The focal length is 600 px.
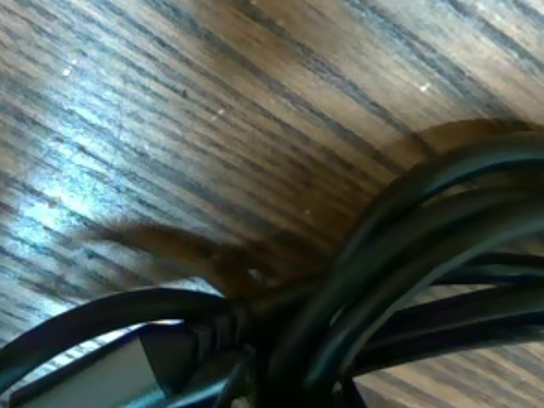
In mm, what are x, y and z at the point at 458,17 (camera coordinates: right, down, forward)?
(25, -25, 78)

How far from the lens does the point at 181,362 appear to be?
8.8cm

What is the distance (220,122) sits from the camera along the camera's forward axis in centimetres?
8.5

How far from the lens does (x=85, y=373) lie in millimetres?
89

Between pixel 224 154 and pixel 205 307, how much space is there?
24mm

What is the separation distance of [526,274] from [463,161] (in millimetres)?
22

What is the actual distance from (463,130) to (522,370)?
1.97 inches

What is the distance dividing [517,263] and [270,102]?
1.80 inches

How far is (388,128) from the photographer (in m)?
0.086

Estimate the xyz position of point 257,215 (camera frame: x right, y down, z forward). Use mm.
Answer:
(-2, 2, 93)

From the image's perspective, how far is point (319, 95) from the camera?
83 millimetres

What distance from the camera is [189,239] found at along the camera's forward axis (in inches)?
3.72

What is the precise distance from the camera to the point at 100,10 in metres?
0.078

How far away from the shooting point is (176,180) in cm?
9.0

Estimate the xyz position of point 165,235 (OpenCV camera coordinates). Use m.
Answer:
(-0.016, 0.005, 0.094)

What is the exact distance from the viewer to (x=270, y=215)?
0.093 meters

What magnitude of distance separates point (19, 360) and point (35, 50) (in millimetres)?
43
